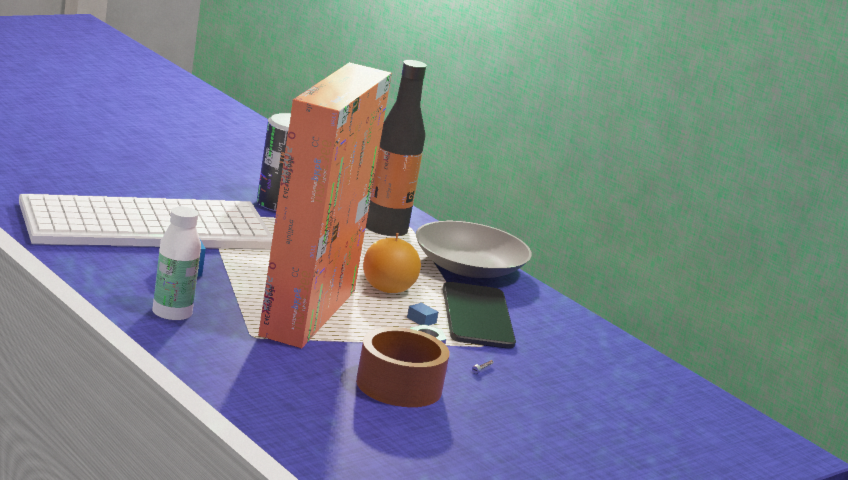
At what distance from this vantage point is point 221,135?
239.5 centimetres

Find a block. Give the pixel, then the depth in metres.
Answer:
[422, 314], 1.877 metres

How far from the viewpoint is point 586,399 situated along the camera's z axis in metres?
1.777

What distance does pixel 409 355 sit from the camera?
1756 millimetres

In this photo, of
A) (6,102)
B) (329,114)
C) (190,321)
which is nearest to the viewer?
(329,114)

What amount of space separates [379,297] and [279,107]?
3.358 ft

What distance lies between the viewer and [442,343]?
1734mm

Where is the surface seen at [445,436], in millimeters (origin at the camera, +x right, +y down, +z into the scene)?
(22, 201, 1641)

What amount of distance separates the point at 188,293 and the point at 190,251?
0.052 meters

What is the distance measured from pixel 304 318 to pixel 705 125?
26.91 inches

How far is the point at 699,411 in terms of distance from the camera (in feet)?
5.900

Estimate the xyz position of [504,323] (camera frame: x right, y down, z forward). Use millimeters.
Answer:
(96, 100, 1909)

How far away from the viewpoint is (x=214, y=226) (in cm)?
201.1

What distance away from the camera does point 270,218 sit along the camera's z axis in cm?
211.5

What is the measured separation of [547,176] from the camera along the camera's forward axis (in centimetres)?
238.7

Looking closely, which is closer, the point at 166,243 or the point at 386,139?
the point at 166,243

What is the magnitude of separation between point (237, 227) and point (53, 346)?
640mm

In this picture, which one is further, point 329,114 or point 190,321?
point 190,321
